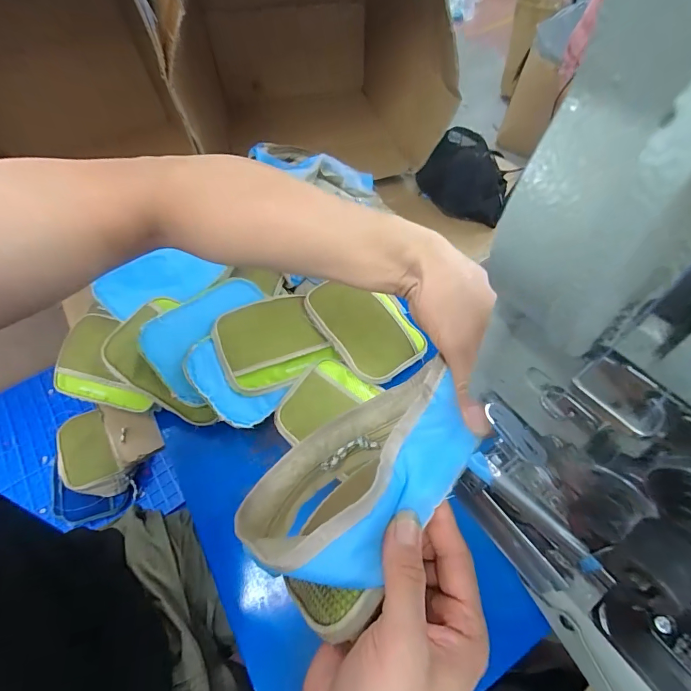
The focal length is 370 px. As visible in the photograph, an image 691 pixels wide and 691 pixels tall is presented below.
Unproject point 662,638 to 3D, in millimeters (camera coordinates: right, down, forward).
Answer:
(105, 97, 120)

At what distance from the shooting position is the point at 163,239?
0.297 meters

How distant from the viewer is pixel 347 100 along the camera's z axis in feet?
4.079

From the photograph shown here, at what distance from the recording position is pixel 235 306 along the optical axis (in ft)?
1.872

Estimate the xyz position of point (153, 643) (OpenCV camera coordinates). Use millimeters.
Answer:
(-217, 338, 422)

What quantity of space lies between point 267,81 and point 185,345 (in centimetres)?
107.1

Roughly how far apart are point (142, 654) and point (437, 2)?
1.390 meters

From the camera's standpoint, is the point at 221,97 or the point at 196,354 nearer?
the point at 196,354

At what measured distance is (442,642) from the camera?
18.8 centimetres

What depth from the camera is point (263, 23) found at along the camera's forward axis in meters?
1.036

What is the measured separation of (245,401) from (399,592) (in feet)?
1.242

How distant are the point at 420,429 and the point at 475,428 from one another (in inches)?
1.42

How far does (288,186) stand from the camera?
0.277 meters

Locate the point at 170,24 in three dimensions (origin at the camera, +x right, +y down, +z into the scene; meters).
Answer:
(-0.265, -0.489, 0.590)

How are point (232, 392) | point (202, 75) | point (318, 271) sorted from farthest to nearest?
point (202, 75) → point (232, 392) → point (318, 271)

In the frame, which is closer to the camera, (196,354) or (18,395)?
(196,354)

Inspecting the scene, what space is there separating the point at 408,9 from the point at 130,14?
0.661m

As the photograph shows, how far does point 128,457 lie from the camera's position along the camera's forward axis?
557 millimetres

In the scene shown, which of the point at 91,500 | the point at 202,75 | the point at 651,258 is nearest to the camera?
the point at 651,258

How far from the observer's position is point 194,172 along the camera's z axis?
0.289 m

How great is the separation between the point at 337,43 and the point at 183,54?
48.2 cm

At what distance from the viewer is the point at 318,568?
0.205 meters
